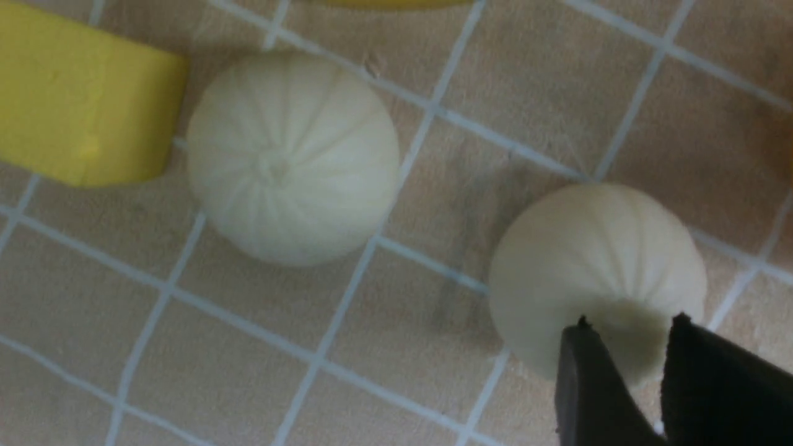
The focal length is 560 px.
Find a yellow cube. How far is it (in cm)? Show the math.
Location: (81, 105)
Edge pixels: (52, 178), (100, 30)
Size in the image = √((100 − 52)² + (178 − 30)²) = 156 px
Real size ≈ 3.8 cm
Distance = focal length × real size ÷ size in the image = 560 × 3.8 ÷ 156 = 13.6 cm
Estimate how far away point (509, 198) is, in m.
0.158
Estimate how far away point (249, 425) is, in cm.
17.7
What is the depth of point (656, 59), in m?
0.148
